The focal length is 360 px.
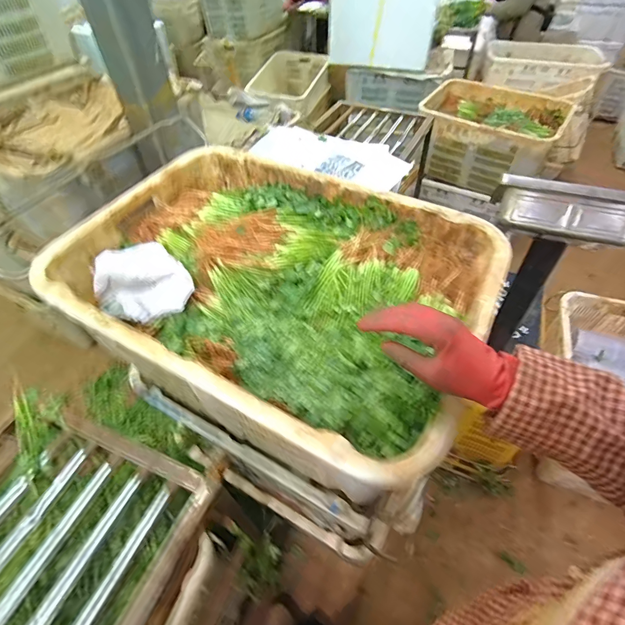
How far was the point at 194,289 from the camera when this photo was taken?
2.110 ft

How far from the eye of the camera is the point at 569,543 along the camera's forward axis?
125.4cm

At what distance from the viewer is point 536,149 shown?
5.844ft

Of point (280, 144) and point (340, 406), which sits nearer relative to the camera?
point (340, 406)

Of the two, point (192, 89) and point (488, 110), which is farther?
point (488, 110)

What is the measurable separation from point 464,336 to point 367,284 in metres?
0.22

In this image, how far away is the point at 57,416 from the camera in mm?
678

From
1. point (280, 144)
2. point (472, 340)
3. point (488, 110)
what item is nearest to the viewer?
point (472, 340)

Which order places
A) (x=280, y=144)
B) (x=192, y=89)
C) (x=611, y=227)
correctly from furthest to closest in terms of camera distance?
(x=280, y=144)
(x=192, y=89)
(x=611, y=227)

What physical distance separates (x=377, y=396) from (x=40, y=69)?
1.71 metres

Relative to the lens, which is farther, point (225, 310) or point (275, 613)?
point (275, 613)

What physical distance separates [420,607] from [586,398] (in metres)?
1.21

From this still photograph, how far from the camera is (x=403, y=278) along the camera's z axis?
0.57m

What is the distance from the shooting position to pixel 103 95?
1.29 m

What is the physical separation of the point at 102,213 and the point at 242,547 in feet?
2.76

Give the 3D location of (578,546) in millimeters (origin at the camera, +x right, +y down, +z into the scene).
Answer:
(928, 814, 1243)

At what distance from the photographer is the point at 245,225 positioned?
2.130 ft

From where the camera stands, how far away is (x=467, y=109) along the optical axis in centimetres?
211.0

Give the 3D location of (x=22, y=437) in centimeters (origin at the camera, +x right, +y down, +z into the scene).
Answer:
(-53.5, 23.0, 65.9)

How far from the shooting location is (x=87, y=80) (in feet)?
4.34

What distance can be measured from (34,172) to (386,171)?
1.06 metres

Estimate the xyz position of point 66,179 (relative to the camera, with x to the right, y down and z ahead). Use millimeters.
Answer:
(-619, -334, 899)

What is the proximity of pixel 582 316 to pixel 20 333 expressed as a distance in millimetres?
2957
